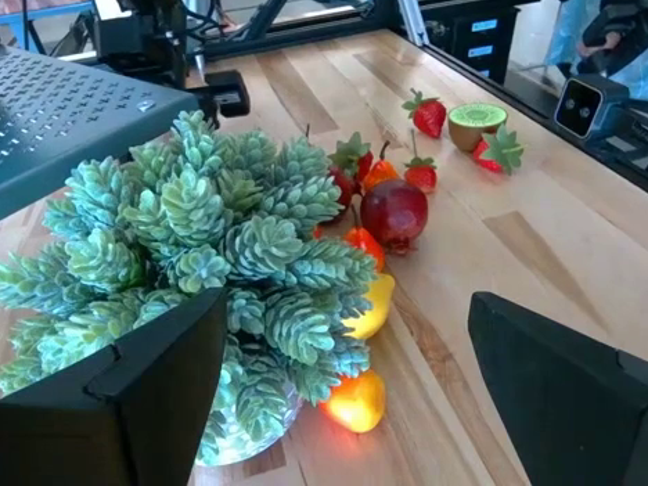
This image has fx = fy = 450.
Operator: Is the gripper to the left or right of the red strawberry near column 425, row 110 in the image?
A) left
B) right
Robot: A)
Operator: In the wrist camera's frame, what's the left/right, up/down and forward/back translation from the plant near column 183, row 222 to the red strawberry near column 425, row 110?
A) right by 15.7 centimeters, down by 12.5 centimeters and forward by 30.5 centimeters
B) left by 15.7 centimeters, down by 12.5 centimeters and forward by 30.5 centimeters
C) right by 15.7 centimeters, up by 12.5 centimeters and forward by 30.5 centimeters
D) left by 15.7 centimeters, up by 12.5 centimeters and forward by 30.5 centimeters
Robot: C)
